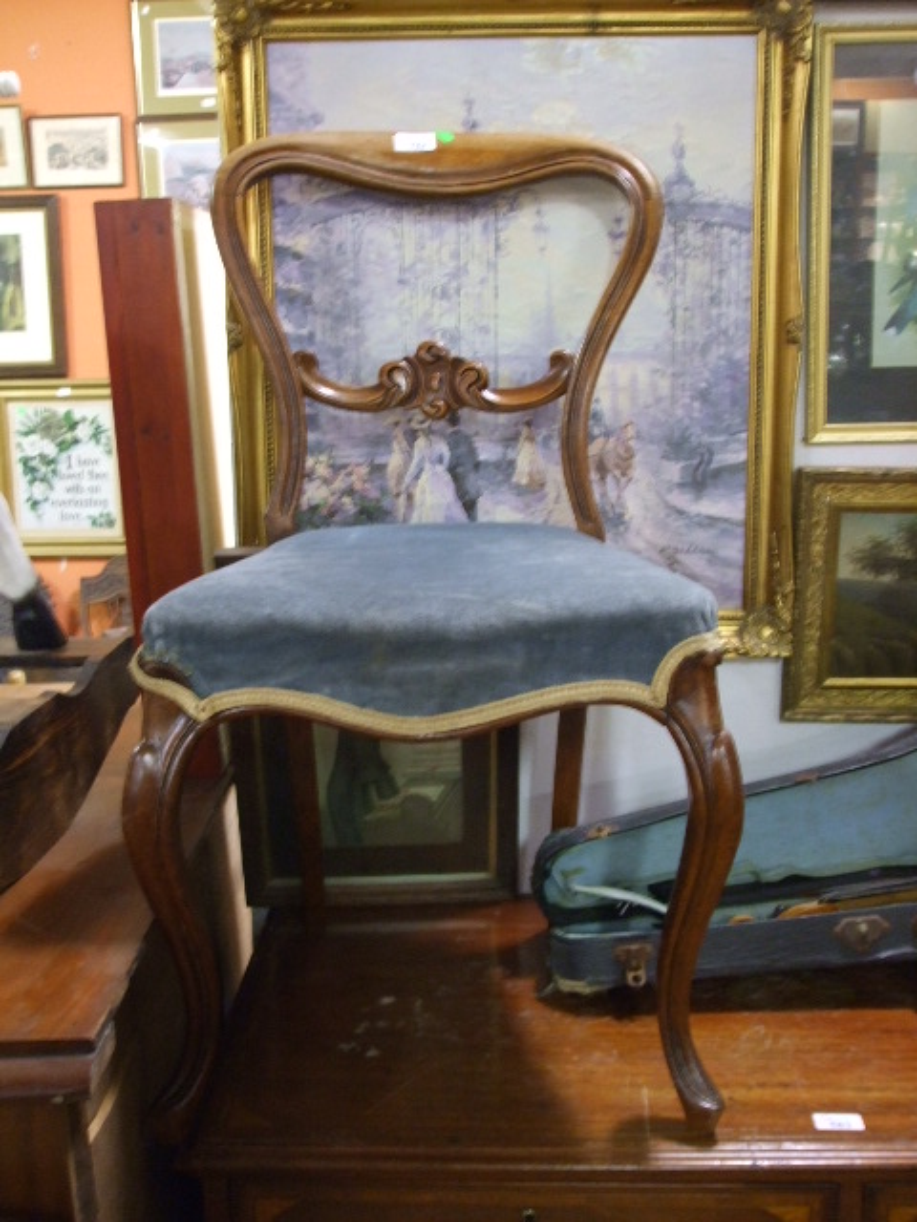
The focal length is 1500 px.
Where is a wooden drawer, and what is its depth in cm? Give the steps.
Pixel: (524, 1203)
Endpoints: (209, 1203), (902, 1221)
Apparent size = √((902 − 209)² + (1221 − 1203)²) = 693 px
True size ≈ 57.9 cm
Depth = focal length × true size / apparent size = 1500 × 57.9 / 693 = 125.3 cm
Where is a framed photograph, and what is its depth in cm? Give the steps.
Pixel: (381, 816)
Endpoints: (239, 808), (514, 823)
Apparent size = √((514 − 239)² + (823 − 808)²) = 275 px
True size ≈ 30.3 cm
Depth = focal length × true size / apparent size = 1500 × 30.3 / 275 = 165.3 cm
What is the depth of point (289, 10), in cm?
152.7
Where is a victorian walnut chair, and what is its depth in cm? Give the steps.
Pixel: (436, 577)
Endpoints: (428, 157), (696, 1127)
Apparent size = √((696 − 428)² + (1127 − 157)²) = 1006 px
True size ≈ 77.9 cm
Depth = focal length × true size / apparent size = 1500 × 77.9 / 1006 = 116.2 cm
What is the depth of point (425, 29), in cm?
153.5
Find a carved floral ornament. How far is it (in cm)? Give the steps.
Pixel: (434, 384)
Endpoints: (300, 382), (566, 384)
Apparent size = √((566 − 300)² + (384 − 382)²) = 266 px
True size ≈ 26.9 cm
Depth = focal length × true size / apparent size = 1500 × 26.9 / 266 = 151.7 cm
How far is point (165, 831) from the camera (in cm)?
117.3
